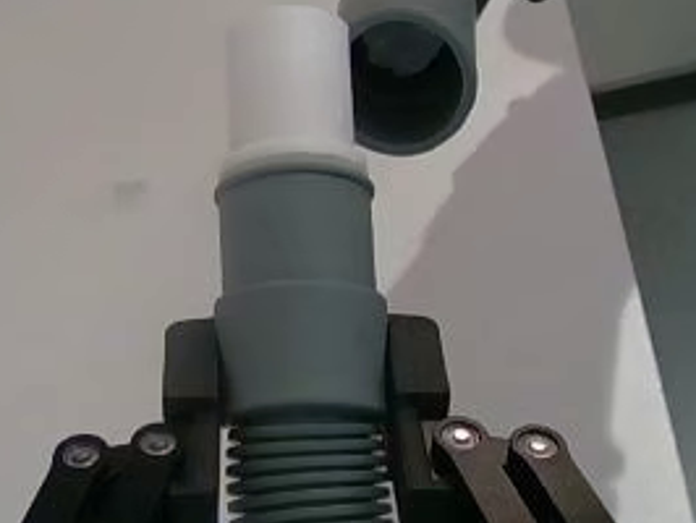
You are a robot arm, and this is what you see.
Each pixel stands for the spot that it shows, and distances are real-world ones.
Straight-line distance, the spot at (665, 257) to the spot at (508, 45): 108.3 centimeters.
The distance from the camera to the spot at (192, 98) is 52.5 centimeters.
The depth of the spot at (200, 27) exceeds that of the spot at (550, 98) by 7.6 centimeters.
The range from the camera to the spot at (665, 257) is 151.7 centimeters.
